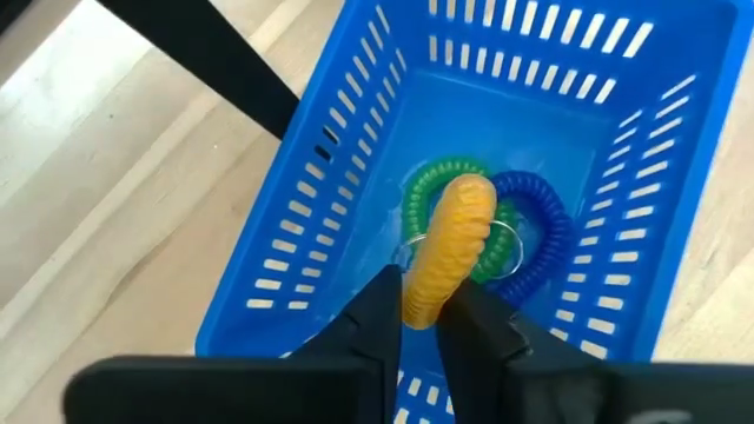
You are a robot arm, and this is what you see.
wrist frame vert delta from the gripper's centerline to the blue basket at 354,177 (cm; use signs: + is down): -1.6
forward reach from the fingertips to the blue basket at 354,177 (cm): 6.0
the blue basket at 354,177 lateral position vs fingertips (cm; count right as positive): -2.1
fingertips → the coil at 427,295 (cm): 2.2
